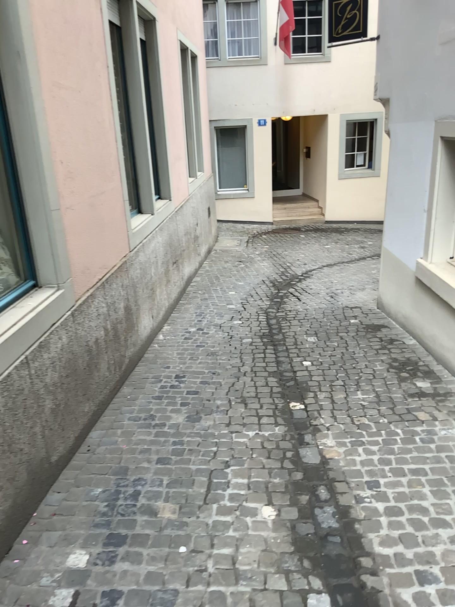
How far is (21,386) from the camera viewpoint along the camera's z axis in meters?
2.42

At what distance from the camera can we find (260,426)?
3316mm

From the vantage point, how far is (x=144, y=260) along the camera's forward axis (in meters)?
4.85

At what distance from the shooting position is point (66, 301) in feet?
9.72

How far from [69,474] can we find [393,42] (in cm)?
426

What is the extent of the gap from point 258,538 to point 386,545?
1.85 feet

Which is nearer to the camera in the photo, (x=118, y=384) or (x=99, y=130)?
(x=99, y=130)

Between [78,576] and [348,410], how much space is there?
2031 mm

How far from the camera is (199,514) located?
97.5 inches

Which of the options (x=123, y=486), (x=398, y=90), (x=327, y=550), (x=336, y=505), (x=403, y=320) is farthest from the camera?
(x=403, y=320)

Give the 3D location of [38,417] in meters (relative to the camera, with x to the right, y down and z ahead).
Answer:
(-0.96, 0.62, 2.58)

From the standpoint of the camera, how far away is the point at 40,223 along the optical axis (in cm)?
288

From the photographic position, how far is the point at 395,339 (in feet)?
15.8

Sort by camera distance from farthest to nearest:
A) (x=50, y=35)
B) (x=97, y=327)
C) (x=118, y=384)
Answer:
(x=118, y=384)
(x=97, y=327)
(x=50, y=35)

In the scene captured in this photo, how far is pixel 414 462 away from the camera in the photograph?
281 centimetres

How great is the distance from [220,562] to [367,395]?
187 cm

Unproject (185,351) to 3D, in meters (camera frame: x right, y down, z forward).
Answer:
(-0.39, 0.51, 4.75)

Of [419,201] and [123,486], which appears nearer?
[123,486]

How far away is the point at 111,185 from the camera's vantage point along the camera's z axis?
12.5ft

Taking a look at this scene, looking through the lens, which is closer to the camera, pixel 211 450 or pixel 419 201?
pixel 211 450

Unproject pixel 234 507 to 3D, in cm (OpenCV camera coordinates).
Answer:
(4, 105, 253)

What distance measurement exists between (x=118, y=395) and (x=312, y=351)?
5.92ft

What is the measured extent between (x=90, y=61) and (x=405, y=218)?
2.92 metres
